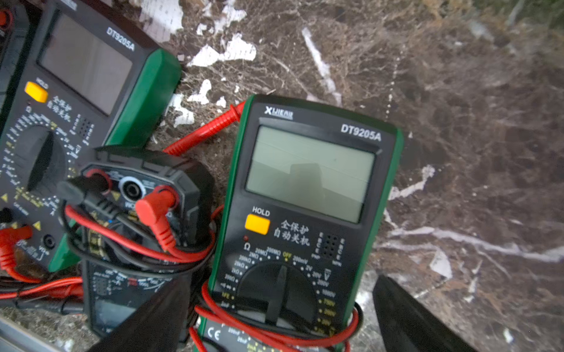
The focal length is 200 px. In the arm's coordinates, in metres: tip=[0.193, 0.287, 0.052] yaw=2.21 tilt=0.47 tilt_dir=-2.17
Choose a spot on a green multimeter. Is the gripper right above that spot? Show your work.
Green multimeter: at (316, 155)
Where the gripper would land: (280, 289)
Error right in the image ≈ 0.017 m
Error up in the image ≈ 0.060 m
Image right, in the arm's axes = (cos(yaw), sin(yaw)) = (cos(2.21), sin(2.21)) = (-0.597, 0.803)
Image up, in the arm's axes = (-sin(yaw), cos(yaw)) = (-0.803, -0.597)
Move = error right × image right + error up × image up = 0.017 × (-0.597, 0.803) + 0.060 × (-0.803, -0.597) = (-0.058, -0.022) m
New position = tip + move = (0.193, 0.287) + (-0.058, -0.022) = (0.135, 0.265) m
Distance to move = √((-0.058)² + (-0.022)²) = 0.062 m
Lined up (within 0.02 m)? 0.062 ≥ 0.02, so no
